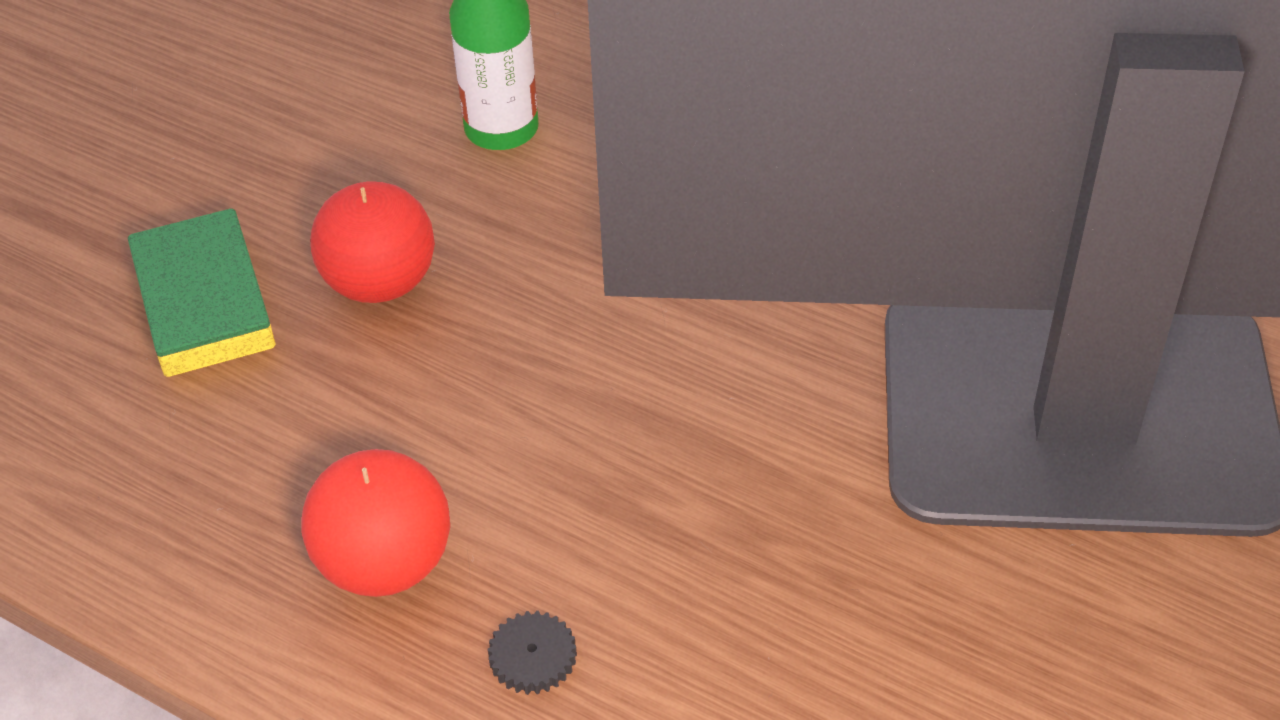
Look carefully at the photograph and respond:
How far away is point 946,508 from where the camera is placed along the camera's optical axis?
1.001 metres

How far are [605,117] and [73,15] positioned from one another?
1.910 feet

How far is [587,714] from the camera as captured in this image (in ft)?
3.066

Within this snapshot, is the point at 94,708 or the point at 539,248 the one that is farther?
the point at 94,708

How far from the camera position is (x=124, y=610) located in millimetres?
983

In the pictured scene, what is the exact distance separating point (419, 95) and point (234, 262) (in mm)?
205

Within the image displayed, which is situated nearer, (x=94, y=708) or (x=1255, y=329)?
(x=1255, y=329)

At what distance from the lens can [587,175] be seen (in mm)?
1195

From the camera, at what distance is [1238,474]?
3.318ft

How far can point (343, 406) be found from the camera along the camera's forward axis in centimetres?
107.2

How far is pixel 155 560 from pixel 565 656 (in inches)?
9.34

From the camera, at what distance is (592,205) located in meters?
1.177

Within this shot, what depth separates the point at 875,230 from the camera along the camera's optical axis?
37.42 inches

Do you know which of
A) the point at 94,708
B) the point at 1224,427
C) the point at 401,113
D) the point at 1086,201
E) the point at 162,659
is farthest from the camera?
the point at 94,708

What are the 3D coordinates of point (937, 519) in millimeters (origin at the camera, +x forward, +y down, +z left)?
(1000, 87, -162)

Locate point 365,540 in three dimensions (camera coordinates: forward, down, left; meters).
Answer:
(0.934, 0.092, 0.140)
